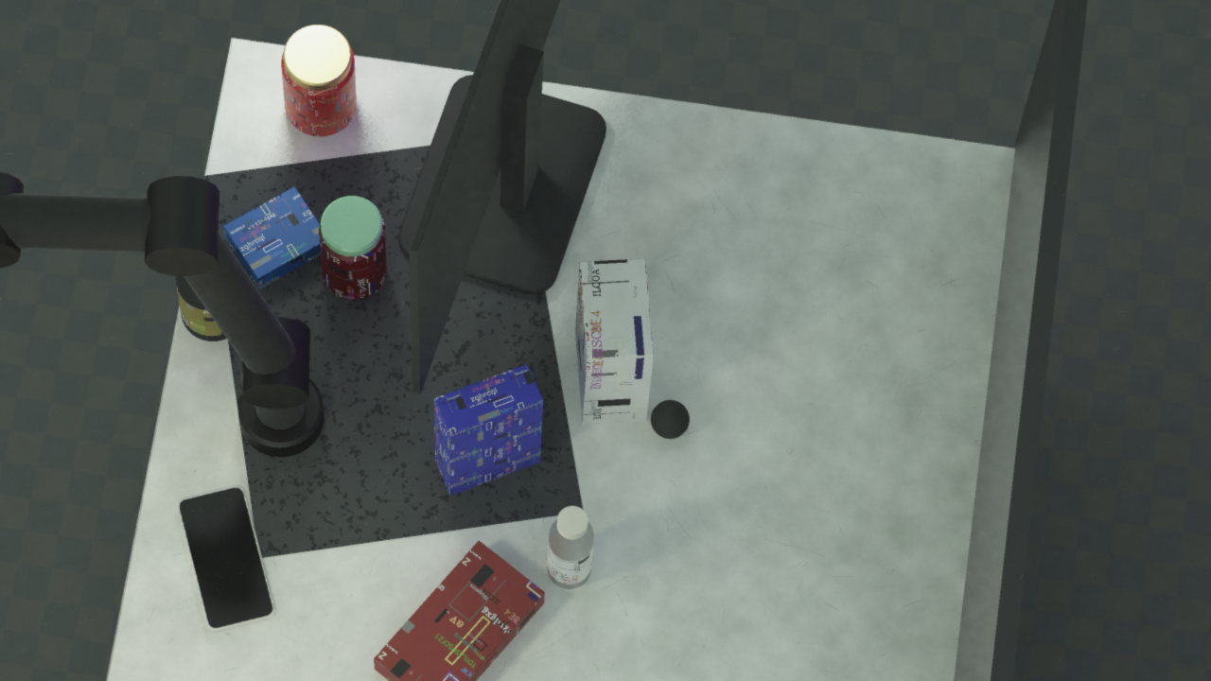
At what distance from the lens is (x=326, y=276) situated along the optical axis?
439.9cm

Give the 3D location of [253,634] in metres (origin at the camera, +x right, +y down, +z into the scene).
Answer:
(-0.350, 0.292, 4.287)

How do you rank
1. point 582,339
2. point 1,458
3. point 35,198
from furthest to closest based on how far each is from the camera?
point 1,458 → point 582,339 → point 35,198

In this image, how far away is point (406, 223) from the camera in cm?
445.1

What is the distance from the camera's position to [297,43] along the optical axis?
4.402m

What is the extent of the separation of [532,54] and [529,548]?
49.9cm

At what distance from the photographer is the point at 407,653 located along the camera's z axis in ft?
13.931

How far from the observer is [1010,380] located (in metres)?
4.086

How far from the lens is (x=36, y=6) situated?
5248 millimetres

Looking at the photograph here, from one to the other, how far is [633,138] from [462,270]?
288mm

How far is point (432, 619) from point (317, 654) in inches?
4.83

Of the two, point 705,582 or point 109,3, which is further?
point 109,3

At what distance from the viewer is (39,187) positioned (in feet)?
16.915

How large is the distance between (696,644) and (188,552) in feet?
1.691

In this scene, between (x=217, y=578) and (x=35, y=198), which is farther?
(x=217, y=578)

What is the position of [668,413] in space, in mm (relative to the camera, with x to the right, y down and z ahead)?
(63, 74, 4348)

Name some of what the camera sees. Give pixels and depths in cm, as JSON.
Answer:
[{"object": "jar", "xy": [353, 248], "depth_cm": 431.4}]

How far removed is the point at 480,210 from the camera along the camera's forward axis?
432.5 centimetres
